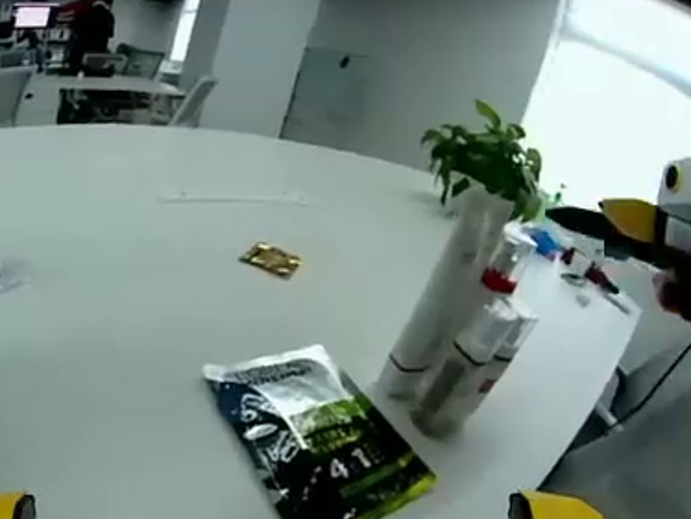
Tell me which of pixel (x=414, y=202) and pixel (x=305, y=15) is more distant from the lens.

Pixel (x=305, y=15).

Based on this photo, what's the distance between pixel (x=414, y=202) and pixel (x=305, y=15)?

254.0 centimetres.

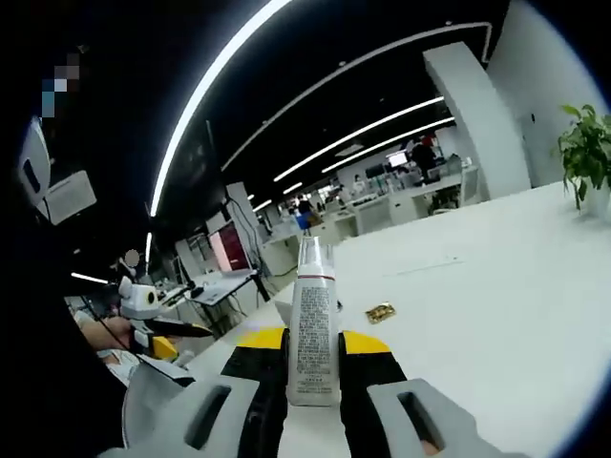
Tell me which of pixel (x=470, y=333) and pixel (x=263, y=328) is more distant from the lens.

Pixel (x=263, y=328).

Based on this photo, what's the distance between pixel (x=263, y=328) and pixel (x=470, y=333)?

56.8 centimetres.

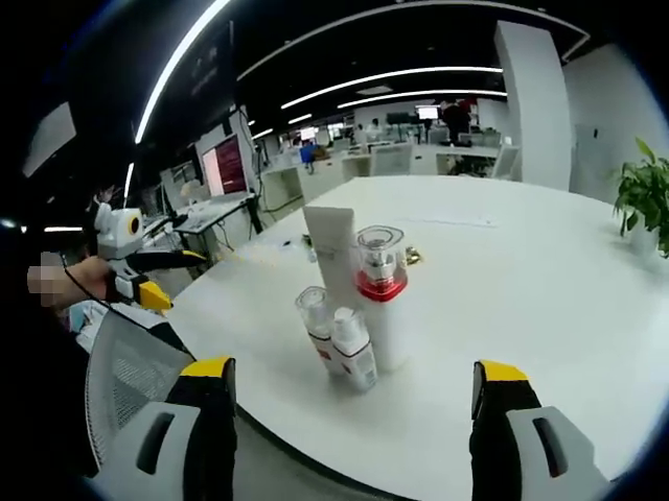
Tell me which of pixel (x=383, y=397) and pixel (x=408, y=167) is more distant from the lens.

Pixel (x=408, y=167).

Based on this photo, what's the distance between pixel (x=499, y=144) and pixel (x=295, y=271)?

385.4 centimetres.

